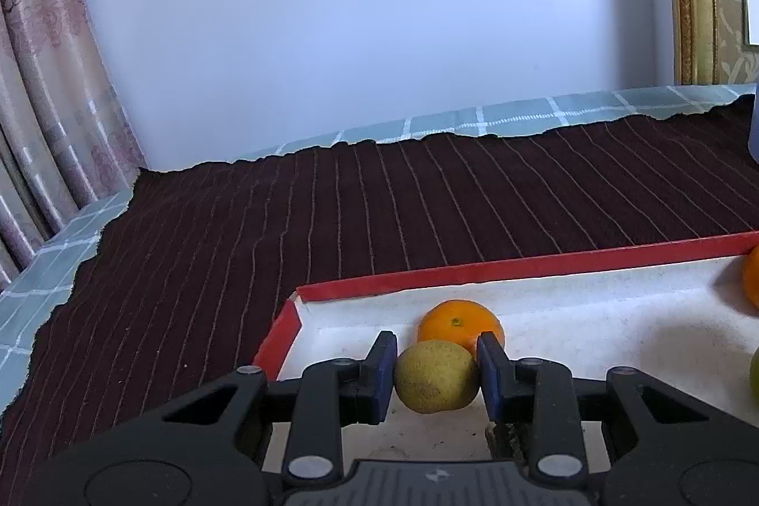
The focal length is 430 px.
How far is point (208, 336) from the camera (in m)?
0.258
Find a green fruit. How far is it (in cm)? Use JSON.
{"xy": [435, 376], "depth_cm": 12.3}
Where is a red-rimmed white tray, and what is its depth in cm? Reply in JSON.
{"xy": [669, 309], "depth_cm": 20.4}
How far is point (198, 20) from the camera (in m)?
0.677
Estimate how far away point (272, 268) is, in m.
0.307
